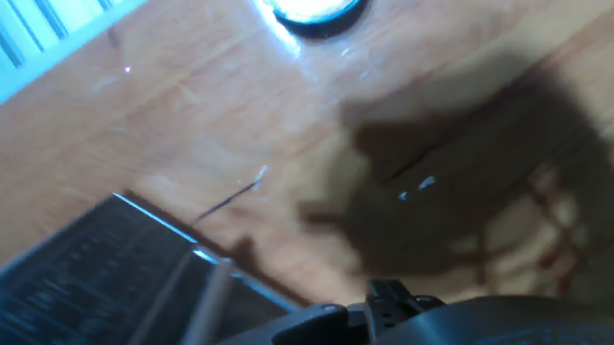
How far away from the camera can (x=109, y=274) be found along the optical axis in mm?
295

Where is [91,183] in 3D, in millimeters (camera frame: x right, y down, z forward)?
(-186, 10, 418)

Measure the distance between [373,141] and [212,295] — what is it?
18.5 centimetres

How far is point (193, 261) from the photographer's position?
368 millimetres

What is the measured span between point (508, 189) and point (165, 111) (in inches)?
11.50

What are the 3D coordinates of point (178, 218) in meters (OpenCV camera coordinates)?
(-0.112, 0.040, 0.424)

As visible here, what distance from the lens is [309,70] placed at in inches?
15.42

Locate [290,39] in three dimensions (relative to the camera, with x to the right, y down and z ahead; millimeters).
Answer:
(-13, -105, 386)

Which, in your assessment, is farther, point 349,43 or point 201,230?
point 201,230

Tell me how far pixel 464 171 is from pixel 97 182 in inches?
12.25

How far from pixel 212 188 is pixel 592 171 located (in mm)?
316

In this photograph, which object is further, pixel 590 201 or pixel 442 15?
pixel 590 201

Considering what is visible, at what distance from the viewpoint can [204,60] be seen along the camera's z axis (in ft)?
1.29

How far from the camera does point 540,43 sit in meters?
0.38

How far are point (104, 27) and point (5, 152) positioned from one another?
0.14 metres

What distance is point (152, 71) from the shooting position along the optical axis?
0.40m

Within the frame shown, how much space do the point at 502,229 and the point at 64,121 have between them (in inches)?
14.96

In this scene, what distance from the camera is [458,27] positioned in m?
0.38

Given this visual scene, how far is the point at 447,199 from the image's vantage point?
0.41 meters

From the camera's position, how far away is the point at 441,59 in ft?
1.27
